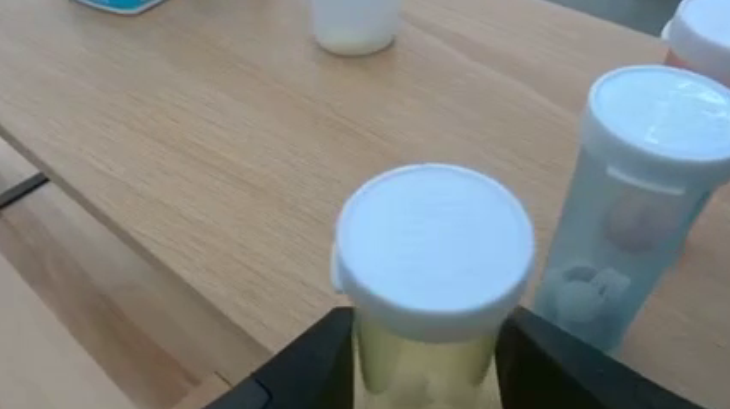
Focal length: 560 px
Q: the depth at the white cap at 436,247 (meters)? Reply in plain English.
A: It's roughly 0.086 meters from the lens.
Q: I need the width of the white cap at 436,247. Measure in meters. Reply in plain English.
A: 0.030 meters or so.
